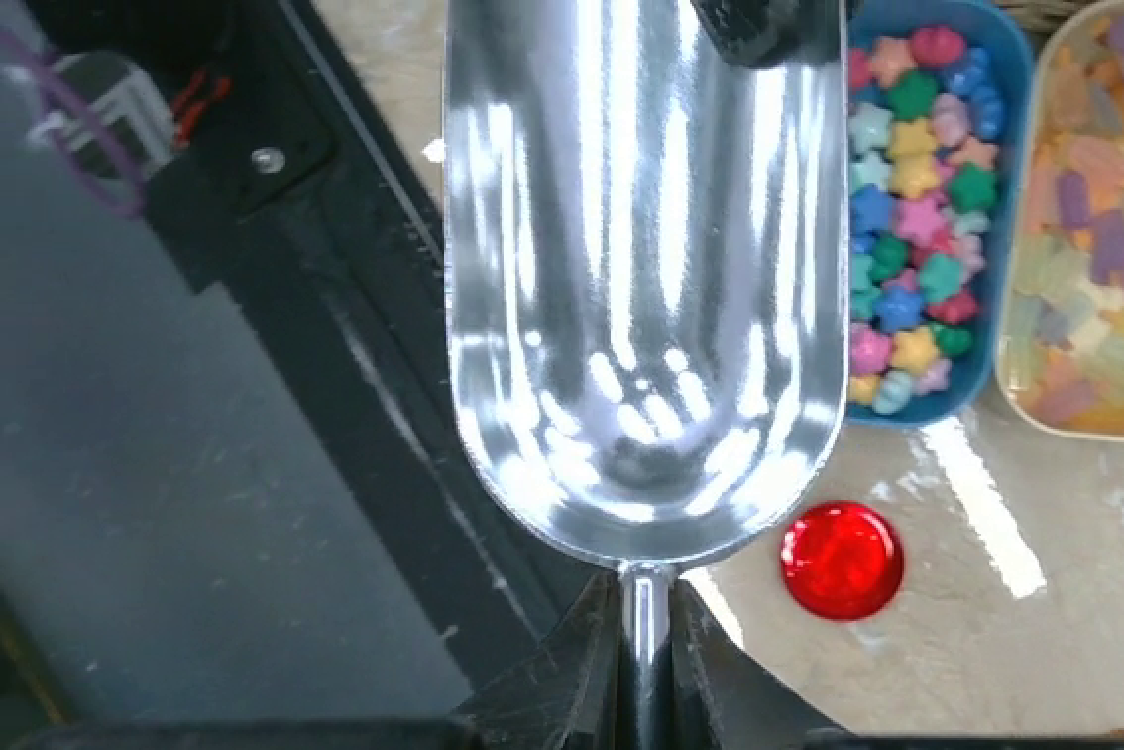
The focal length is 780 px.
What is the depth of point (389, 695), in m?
0.451
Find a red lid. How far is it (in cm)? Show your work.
Location: (839, 554)
Edge pixels: (782, 561), (902, 561)
Size in pixels = 902 - 782 = 120 px
Real size ~ 6.3 cm
Depth = focal length * real size / size in pixels = 780 * 6.3 / 120 = 41.0 cm
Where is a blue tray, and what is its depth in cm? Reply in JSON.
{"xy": [1011, 48], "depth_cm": 34.2}
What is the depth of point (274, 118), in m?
0.412
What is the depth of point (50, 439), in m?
0.453
